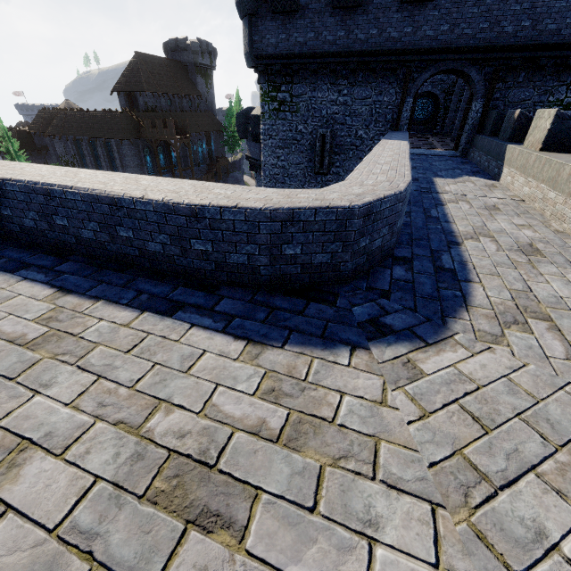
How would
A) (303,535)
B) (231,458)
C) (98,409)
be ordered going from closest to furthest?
(303,535) → (231,458) → (98,409)

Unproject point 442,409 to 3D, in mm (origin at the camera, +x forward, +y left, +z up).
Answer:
(2152, -1187, -938)

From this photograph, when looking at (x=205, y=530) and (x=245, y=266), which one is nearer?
(x=205, y=530)

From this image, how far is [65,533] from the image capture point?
1.48 metres

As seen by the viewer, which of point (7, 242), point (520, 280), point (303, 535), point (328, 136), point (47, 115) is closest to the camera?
point (303, 535)

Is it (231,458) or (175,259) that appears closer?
(231,458)

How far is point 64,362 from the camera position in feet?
8.18

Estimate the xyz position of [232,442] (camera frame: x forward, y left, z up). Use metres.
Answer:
(1.88, 0.35, -1.04)

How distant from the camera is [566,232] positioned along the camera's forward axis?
215 inches

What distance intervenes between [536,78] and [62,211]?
18.2 meters

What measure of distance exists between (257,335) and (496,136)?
15.3m

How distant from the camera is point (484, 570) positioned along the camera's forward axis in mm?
1385

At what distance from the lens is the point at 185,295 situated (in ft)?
11.0

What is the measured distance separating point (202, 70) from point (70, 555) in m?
72.3

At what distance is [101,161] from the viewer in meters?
43.7

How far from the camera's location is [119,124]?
40438 millimetres

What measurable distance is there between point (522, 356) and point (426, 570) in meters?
2.08

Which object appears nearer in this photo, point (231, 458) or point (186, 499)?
point (186, 499)

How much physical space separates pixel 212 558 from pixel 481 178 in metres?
12.0

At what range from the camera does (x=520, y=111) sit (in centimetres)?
967

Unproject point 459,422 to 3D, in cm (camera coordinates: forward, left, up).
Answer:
(205, -125, -98)

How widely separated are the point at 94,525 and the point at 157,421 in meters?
0.61

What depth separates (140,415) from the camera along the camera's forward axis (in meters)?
2.07
